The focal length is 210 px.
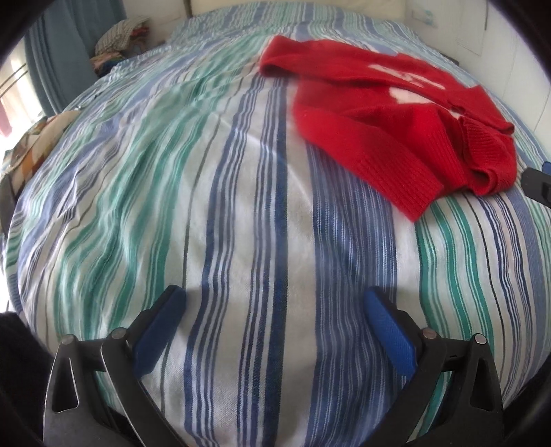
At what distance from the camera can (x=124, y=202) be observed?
0.132m

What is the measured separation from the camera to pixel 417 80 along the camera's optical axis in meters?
0.230

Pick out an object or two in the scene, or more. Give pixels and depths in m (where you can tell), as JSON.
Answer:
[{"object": "sweater", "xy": [396, 117], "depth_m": 0.135}, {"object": "patterned cloth", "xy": [31, 148]}]

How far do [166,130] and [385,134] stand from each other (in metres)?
0.192

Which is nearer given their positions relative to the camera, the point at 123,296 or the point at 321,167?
the point at 123,296

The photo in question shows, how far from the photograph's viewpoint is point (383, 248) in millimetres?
100

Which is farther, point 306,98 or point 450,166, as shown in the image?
point 306,98

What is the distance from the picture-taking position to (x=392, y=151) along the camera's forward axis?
113 millimetres

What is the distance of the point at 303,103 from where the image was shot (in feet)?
0.564

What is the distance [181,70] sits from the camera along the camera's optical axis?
0.301 metres

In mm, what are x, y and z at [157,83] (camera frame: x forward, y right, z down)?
(289, -216, -270)

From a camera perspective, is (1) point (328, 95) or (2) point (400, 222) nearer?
(2) point (400, 222)

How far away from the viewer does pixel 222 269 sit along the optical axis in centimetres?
10.0

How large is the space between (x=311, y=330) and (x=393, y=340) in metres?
0.035

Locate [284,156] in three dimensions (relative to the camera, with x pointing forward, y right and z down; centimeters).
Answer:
(13.7, 0.8, -4.8)

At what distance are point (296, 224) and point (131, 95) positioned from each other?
16.91 inches

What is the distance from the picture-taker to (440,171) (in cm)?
11.8

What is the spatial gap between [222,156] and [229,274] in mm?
86
